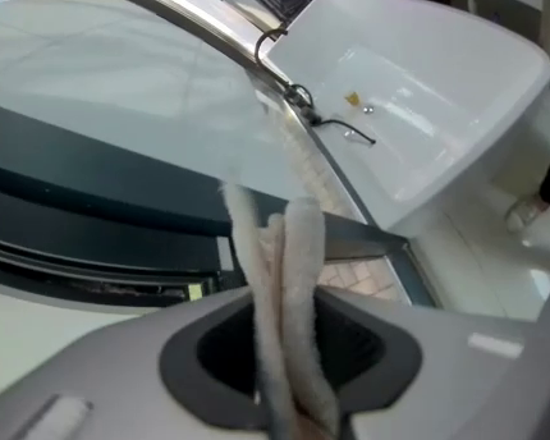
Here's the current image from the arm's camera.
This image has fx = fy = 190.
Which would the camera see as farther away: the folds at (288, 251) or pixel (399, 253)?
Pixel (399, 253)
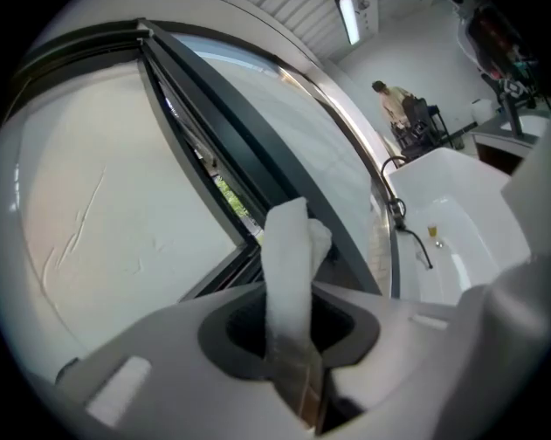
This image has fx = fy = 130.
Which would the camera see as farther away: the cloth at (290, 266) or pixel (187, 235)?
Pixel (187, 235)
